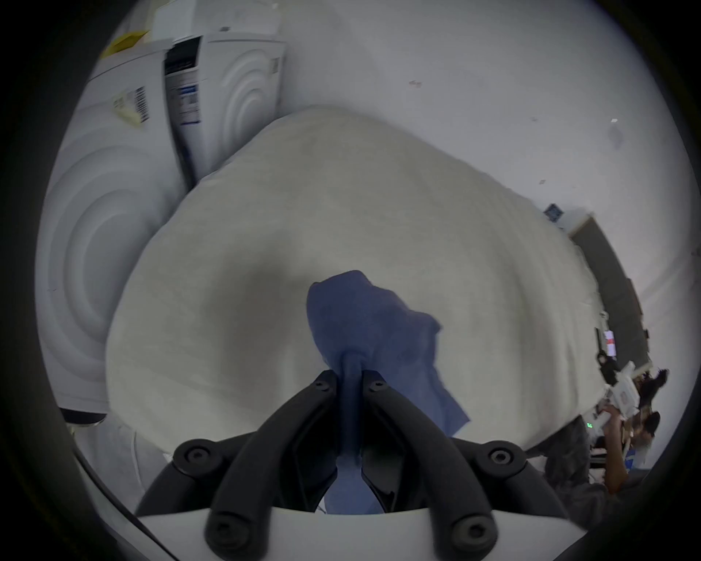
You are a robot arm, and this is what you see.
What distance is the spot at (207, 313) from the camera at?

20.8 cm

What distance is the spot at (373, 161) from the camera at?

47.4 cm

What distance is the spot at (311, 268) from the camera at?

27.6 cm

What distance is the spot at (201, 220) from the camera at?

26.5 cm

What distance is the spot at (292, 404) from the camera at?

7.4 cm

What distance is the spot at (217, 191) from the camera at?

30.0 cm

